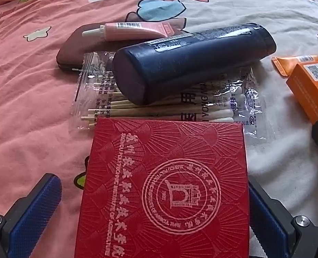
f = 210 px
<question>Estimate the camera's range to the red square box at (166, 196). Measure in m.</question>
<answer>0.079 m.</answer>
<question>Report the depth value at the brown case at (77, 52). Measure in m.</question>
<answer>0.155 m.</answer>
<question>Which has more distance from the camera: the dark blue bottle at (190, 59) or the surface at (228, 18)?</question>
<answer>The surface at (228, 18).</answer>
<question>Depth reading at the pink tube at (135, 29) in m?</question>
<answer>0.155 m.</answer>
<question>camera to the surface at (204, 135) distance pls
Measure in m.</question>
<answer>0.091 m.</answer>
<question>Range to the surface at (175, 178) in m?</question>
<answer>0.082 m.</answer>
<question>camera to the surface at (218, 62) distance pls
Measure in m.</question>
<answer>0.121 m.</answer>
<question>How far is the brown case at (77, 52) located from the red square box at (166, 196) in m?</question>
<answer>0.135 m.</answer>
